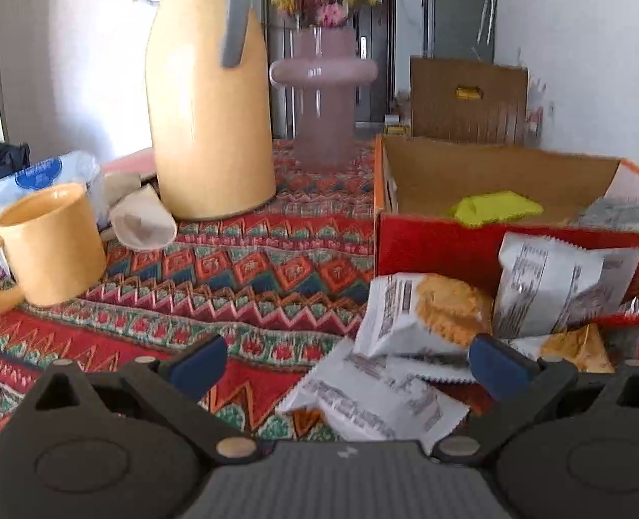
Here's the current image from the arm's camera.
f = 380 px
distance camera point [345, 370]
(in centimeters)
17.4 cm
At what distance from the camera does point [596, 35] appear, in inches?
41.3 in
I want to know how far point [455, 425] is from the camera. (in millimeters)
161 mm
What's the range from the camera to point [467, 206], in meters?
0.219 m
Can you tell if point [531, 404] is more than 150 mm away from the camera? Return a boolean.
False
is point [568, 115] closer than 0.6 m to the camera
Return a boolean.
False
